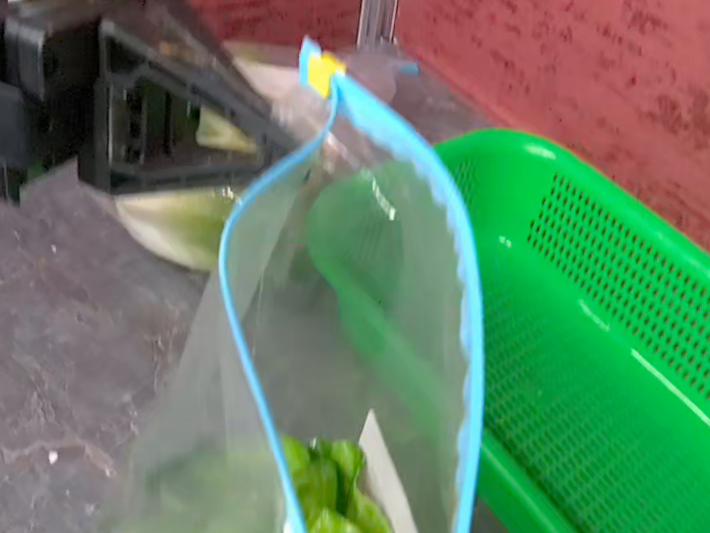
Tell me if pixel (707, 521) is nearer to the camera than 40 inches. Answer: yes
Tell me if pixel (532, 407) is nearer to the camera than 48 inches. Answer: yes
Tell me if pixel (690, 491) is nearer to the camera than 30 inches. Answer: yes
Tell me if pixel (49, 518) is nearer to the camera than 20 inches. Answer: yes
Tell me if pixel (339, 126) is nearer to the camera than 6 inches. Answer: no
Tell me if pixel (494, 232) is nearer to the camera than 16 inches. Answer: no
